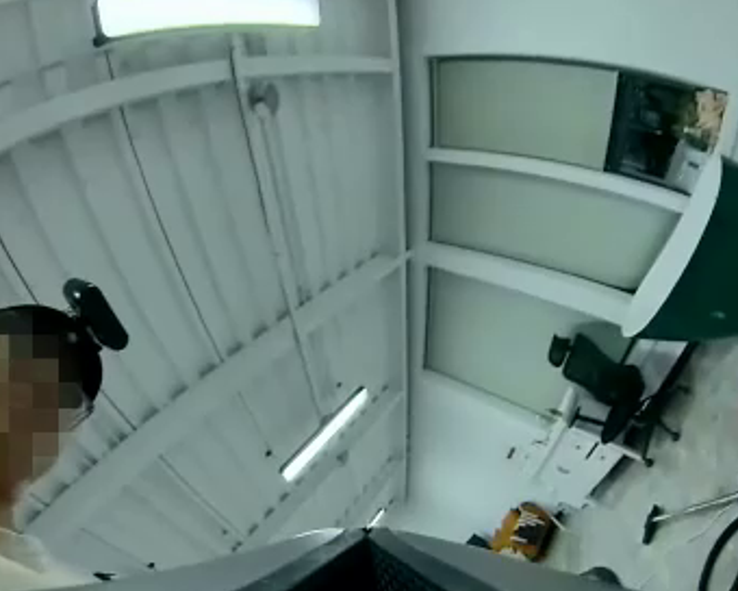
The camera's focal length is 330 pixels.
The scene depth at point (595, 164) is 2.3 meters.
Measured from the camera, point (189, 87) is 1.6 meters away.
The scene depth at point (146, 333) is 1.7 meters.
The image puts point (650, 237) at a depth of 2.2 meters.
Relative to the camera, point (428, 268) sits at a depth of 3.7 meters.
